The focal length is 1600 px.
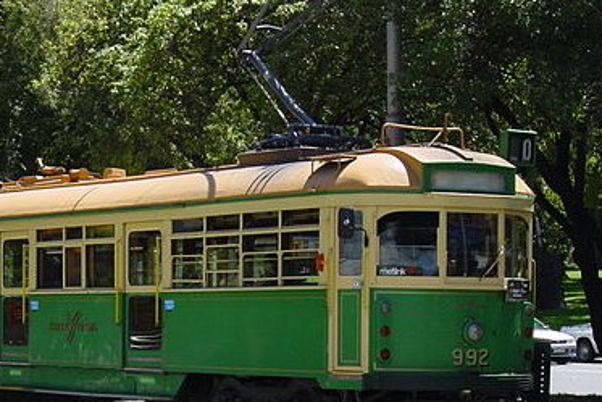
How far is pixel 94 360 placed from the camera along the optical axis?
72.5 feet

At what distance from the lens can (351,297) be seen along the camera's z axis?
60.8ft

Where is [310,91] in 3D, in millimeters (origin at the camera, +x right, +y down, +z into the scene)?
(158, -1796, 26280)

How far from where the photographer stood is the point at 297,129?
2202 cm

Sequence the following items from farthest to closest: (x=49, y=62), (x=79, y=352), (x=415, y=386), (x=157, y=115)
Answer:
1. (x=49, y=62)
2. (x=157, y=115)
3. (x=79, y=352)
4. (x=415, y=386)

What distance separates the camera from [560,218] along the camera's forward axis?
85.8 ft

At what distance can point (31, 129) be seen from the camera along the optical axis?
4265 centimetres

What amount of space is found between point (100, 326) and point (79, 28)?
66.2ft

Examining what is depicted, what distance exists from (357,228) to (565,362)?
26549 mm

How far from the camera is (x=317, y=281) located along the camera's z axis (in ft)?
61.9

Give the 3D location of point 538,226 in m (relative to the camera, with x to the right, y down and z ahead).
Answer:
(2.99, 0.33, 20.30)

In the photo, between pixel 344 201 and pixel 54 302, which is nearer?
pixel 344 201

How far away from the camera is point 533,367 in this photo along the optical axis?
65.0ft

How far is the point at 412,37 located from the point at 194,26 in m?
9.14

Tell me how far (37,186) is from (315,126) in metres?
5.43

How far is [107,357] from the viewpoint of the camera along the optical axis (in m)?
21.9

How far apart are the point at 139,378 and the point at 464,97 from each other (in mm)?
5784

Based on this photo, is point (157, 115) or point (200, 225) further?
point (157, 115)

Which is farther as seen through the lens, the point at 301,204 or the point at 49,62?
the point at 49,62

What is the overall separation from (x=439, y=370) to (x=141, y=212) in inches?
198

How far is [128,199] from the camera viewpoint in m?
21.7

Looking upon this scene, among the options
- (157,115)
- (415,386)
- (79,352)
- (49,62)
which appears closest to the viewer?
(415,386)

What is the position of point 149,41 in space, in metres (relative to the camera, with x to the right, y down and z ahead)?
(-2.99, -3.15, 31.57)
